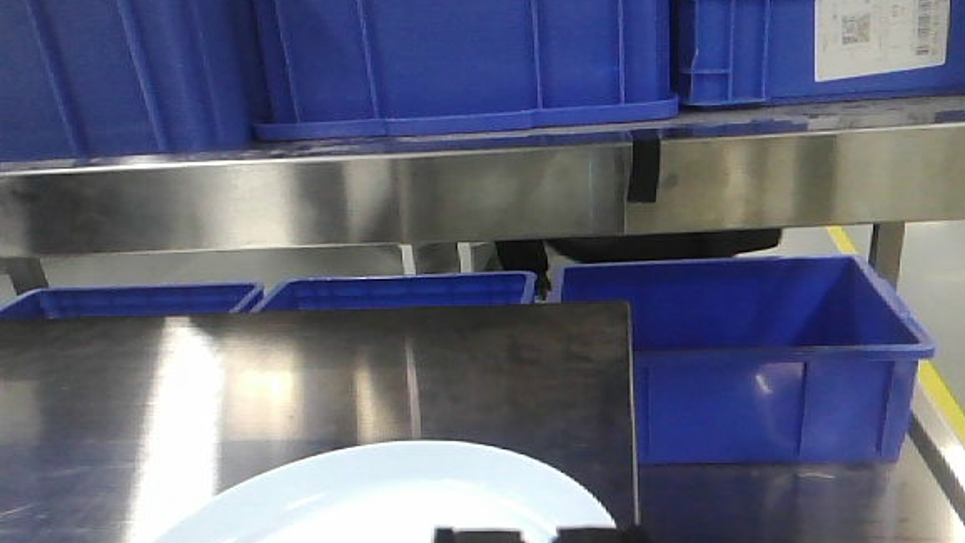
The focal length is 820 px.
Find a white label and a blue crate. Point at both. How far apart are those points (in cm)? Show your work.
White label: at (874, 30), depth: about 65.6 cm
Blue crate: at (773, 360), depth: about 102.2 cm
Offset across the image: about 26.1 cm
Depth offset = 102.2 - 65.6 = 36.6 cm
Total distance = sqrt(offset across the image^2 + depth offset^2) = sqrt(26.1^2 + 36.6^2) = 45.0 cm
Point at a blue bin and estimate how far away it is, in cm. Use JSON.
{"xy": [755, 45], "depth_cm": 66.5}
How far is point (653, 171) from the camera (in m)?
0.512
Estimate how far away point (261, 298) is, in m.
1.127
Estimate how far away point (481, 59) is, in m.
0.670
